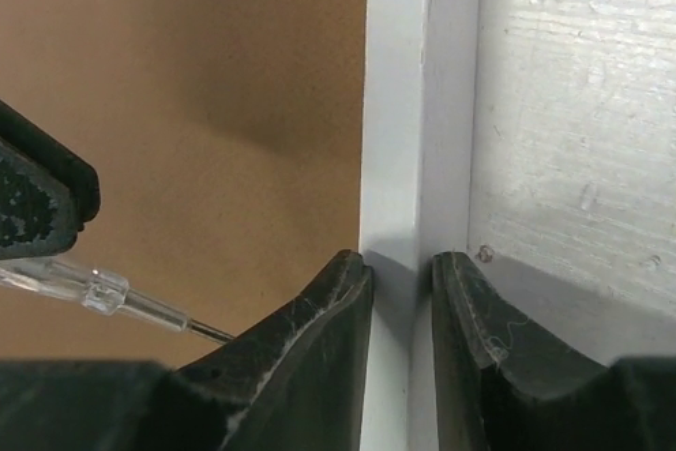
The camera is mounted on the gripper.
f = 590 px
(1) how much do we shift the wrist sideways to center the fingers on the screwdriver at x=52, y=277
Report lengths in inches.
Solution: My estimate is 3 in left.
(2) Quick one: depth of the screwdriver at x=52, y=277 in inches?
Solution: It's about 5 in away.
